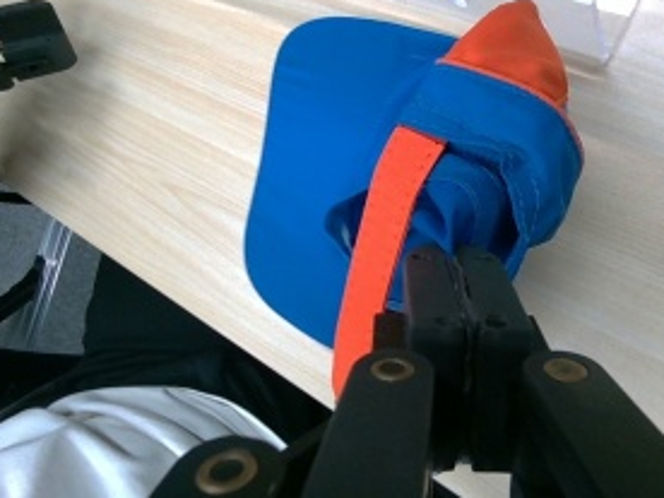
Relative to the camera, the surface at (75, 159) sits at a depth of forty-two centimetres.
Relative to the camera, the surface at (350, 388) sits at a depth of seven centimetres.
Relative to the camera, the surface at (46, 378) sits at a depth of fifty-seven centimetres.
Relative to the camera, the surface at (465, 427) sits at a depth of eight centimetres.
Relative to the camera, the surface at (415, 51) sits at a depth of twenty-five centimetres.
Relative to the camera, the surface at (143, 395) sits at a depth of forty-two centimetres.
